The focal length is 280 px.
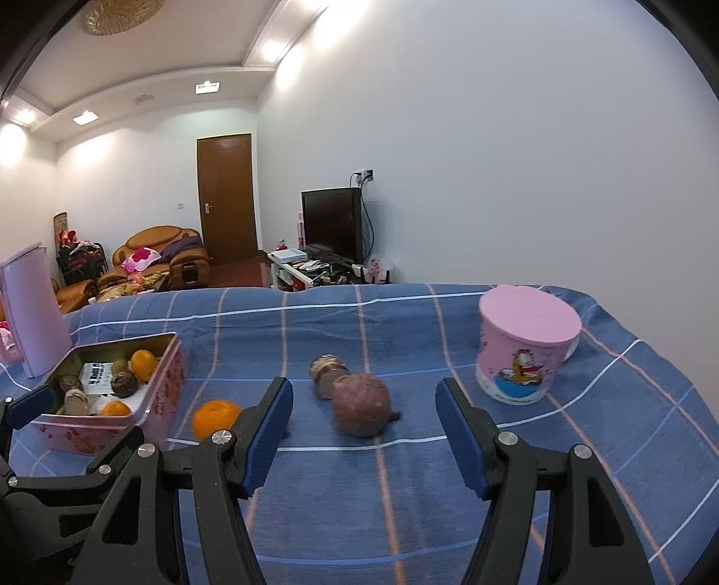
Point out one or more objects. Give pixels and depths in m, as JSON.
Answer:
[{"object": "lidded pink cartoon cup", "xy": [526, 351], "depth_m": 0.193}, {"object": "purple-red fruit", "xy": [359, 409], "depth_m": 0.187}]

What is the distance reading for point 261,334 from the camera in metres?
0.306

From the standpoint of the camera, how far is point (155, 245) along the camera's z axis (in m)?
2.815

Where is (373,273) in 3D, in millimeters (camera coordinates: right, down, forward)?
(58, -195, 1470)

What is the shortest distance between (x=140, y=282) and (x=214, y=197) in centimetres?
252.3

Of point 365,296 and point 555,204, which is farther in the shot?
point 555,204

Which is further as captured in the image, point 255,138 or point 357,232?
point 255,138

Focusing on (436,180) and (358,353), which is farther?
(436,180)

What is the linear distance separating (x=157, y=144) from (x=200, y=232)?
165.7cm

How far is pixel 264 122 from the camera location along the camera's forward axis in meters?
3.095

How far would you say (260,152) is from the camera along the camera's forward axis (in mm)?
3379

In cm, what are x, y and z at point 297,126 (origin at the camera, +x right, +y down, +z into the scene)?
(-63.8, -179.7, 221.9)

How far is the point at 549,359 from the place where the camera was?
0.190 m

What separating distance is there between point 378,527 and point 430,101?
1431mm

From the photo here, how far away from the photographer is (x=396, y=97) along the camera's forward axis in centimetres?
115.2

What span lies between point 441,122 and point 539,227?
648 millimetres

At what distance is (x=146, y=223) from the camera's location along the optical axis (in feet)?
9.749

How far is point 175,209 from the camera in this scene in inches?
125.58
